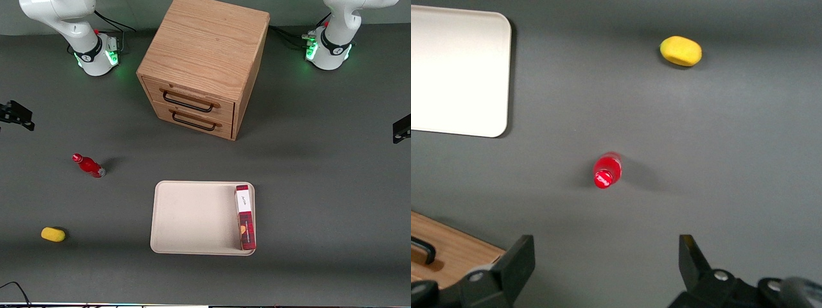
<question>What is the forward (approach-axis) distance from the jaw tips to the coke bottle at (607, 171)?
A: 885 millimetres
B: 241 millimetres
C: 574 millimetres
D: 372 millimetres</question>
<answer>B</answer>
